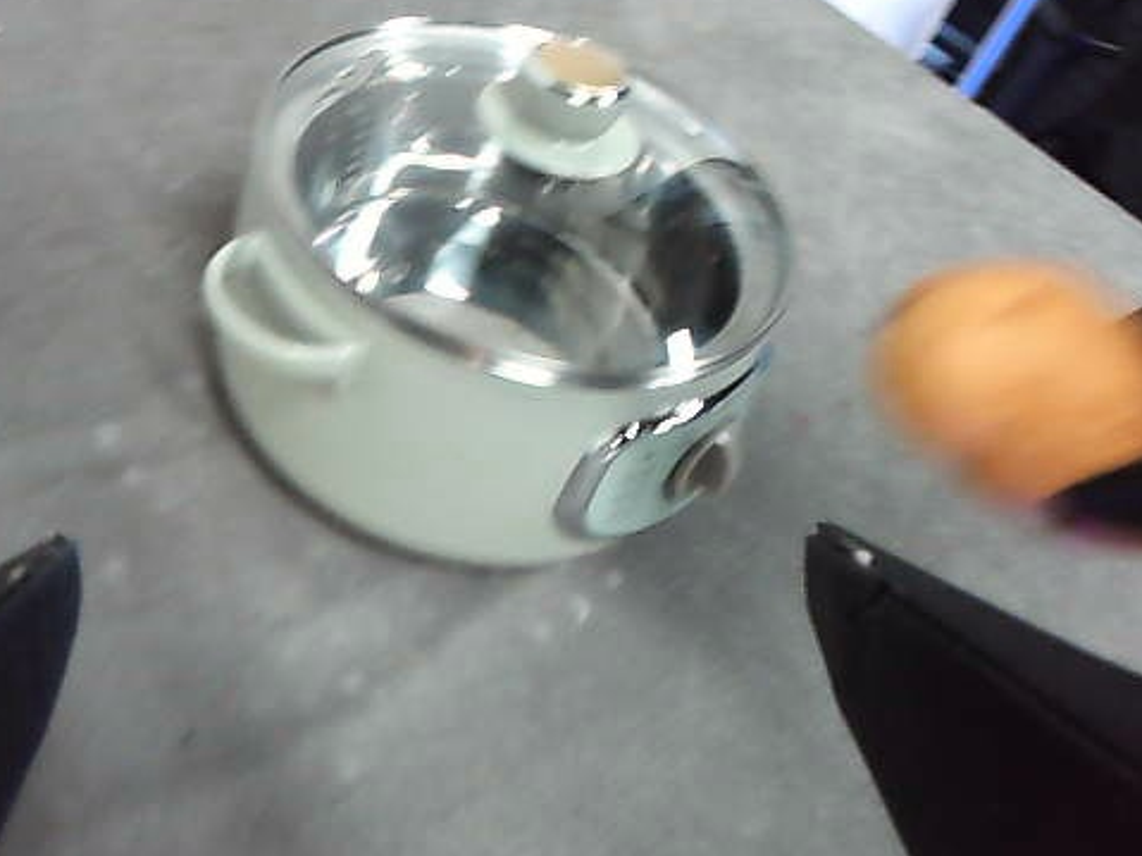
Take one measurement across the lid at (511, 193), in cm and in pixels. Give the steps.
Real size ≈ 23.2 cm
Edge pixels: (308, 53), (744, 353)
Size in pixels = √((744 − 308)² + (353 − 53)²) = 529 px
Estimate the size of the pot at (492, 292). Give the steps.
Real size ≈ 22.0 cm
Edge pixels: (237, 221), (760, 368)
Size in pixels = √((760 − 237)² + (368 − 221)²) = 543 px
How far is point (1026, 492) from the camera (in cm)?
27.8
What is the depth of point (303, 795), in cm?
39.9
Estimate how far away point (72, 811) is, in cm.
37.6
